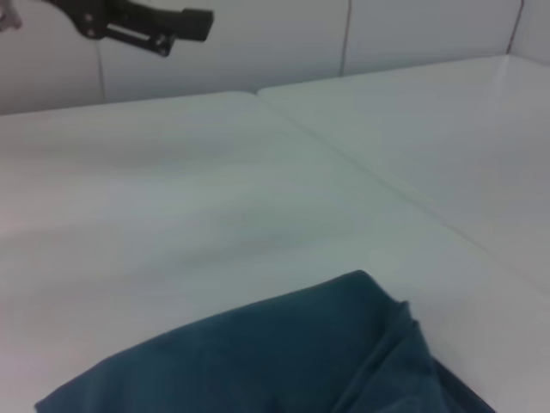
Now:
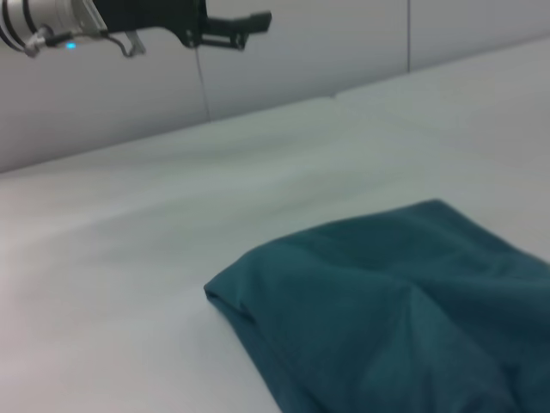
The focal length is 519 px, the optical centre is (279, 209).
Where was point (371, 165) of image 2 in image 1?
[291, 201]
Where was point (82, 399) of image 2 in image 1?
out of view
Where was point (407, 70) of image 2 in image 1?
[342, 73]
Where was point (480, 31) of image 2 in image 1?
[421, 40]
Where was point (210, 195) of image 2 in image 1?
[81, 220]
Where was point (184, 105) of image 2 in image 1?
[73, 77]
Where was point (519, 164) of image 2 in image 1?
[457, 226]
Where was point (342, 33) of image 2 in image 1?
[274, 20]
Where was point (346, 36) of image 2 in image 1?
[279, 24]
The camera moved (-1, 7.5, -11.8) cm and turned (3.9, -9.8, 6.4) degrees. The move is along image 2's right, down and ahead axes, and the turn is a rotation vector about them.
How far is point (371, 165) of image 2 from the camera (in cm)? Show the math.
Match in image 1: (291, 201)
Lens distortion: small
With the camera's turn undone = (291, 201) rotated by (-3.9, 9.8, -6.4) degrees = (382, 230)
Shift in y = 230 - 165 = 65 px
Pixels from centre = 230 - 209 = 21 px
Depth = (focal length · move down - pixels from centre · move ahead) / shift = (519 · 7.5 - 21 · (-11.8)) / 65 = (3892.5 - (-247.8)) / 65 = 4140.3 / 65 = 63.7 cm
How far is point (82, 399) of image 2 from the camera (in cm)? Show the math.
Match in image 1: out of view, so can't triangulate
Depth by eye ≈ 34.6 cm
